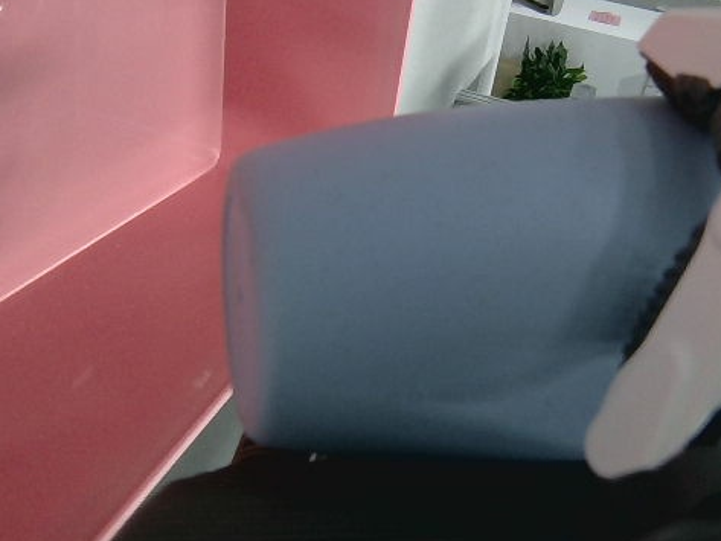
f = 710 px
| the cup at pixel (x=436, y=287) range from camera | 9.5 centimeters |
